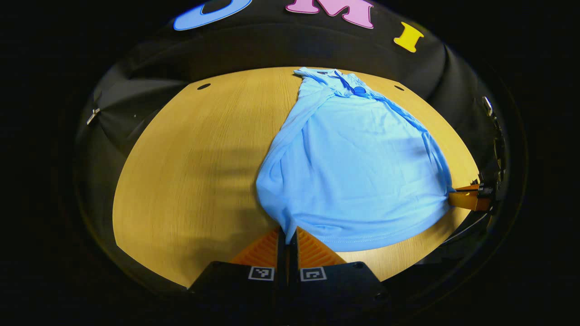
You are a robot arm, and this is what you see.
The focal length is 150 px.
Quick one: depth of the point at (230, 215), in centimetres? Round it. 15
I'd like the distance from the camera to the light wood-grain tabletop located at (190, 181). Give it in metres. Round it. 0.18
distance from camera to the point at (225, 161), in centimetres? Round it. 19
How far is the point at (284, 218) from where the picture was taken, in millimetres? 142
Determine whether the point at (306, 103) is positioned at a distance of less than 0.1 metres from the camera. No.
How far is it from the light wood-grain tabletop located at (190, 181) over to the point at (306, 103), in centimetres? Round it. 26
